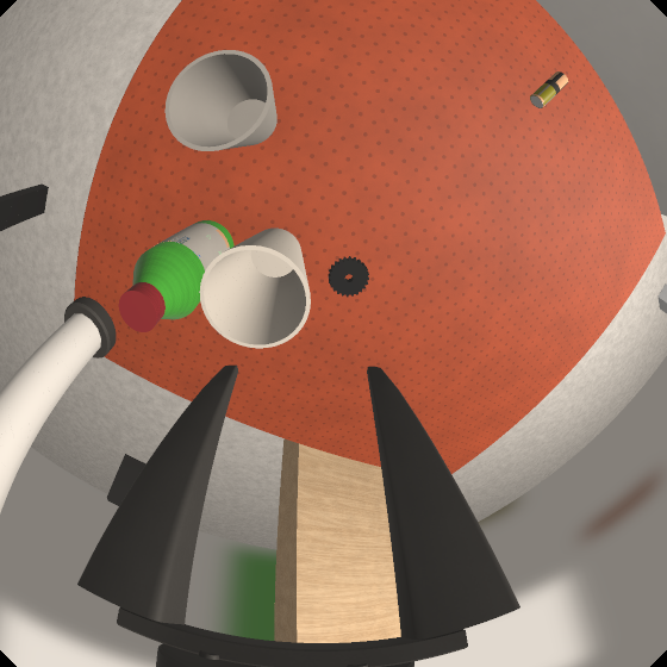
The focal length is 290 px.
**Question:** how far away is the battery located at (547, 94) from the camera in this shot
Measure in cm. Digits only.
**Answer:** 16.2

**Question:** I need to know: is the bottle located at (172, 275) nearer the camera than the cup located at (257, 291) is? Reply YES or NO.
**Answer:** YES

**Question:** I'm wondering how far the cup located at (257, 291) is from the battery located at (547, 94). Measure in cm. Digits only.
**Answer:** 37.3

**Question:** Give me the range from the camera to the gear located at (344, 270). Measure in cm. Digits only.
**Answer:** 28.1

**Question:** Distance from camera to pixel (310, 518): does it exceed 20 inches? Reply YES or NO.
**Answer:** YES

